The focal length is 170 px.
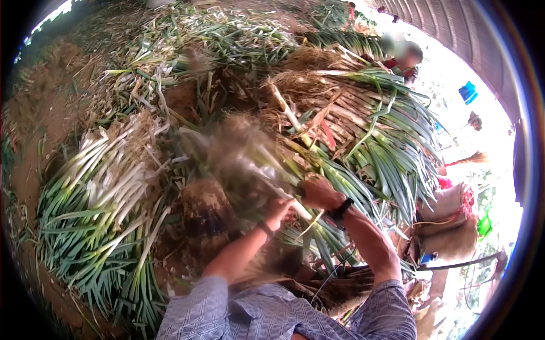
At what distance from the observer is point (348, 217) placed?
1.179 feet

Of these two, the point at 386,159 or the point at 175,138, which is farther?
the point at 175,138

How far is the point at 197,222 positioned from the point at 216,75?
1.079 m

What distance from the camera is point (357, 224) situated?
0.341 meters

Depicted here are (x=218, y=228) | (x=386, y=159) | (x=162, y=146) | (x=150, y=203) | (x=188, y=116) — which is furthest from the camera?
(x=188, y=116)

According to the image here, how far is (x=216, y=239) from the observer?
0.380 meters

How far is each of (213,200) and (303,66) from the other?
0.743m

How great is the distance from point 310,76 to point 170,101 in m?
0.861

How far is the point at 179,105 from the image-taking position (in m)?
0.972

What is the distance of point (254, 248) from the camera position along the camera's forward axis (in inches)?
16.57

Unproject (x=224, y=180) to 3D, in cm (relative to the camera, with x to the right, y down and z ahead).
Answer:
(-17.6, 8.2, 81.7)

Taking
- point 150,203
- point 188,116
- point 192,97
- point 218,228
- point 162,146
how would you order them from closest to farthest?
point 218,228
point 150,203
point 162,146
point 188,116
point 192,97

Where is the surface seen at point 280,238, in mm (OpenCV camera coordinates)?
(94, 374, 800)

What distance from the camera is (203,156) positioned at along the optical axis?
0.843 meters

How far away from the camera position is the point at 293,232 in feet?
2.725

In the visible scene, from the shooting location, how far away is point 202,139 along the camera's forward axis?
0.855 m

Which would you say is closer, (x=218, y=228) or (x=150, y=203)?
(x=218, y=228)

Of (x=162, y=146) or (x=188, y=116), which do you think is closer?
(x=162, y=146)

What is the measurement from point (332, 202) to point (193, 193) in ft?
1.088

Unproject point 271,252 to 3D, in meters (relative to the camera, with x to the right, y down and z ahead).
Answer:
(0.053, 0.463, 0.821)

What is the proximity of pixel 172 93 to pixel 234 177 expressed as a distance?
0.735 m

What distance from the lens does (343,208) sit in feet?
1.241

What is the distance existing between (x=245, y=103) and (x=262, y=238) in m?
0.897
